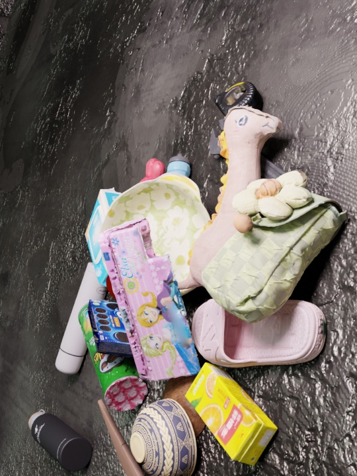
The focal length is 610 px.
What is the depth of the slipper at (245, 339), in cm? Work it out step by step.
Edges: (191, 333), (325, 334)
Real span across the view: about 17.1 cm
Span in the image = sqrt((325 - 191)^2 + (334 - 333)^2) = 134 px
Depth = focal length * real span / span in the image = 610 * 17.1 / 134 = 77.8 cm
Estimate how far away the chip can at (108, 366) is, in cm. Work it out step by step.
Edges: (80, 309), (134, 408)
Real span across the view: about 19.6 cm
Span in the image = sqrt((134 - 80)^2 + (408 - 309)^2) = 113 px
Depth = focal length * real span / span in the image = 610 * 19.6 / 113 = 105.8 cm
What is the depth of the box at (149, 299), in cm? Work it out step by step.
Edges: (124, 223), (173, 378)
Real span across the view: about 23.1 cm
Span in the image = sqrt((173 - 124)^2 + (378 - 223)^2) = 163 px
Depth = focal length * real span / span in the image = 610 * 23.1 / 163 = 86.4 cm
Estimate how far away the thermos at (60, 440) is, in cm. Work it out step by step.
Edges: (33, 413), (87, 465)
Real span across the view: about 14.5 cm
Span in the image = sqrt((87 - 33)^2 + (465 - 413)^2) = 75 px
Depth = focal length * real span / span in the image = 610 * 14.5 / 75 = 117.9 cm
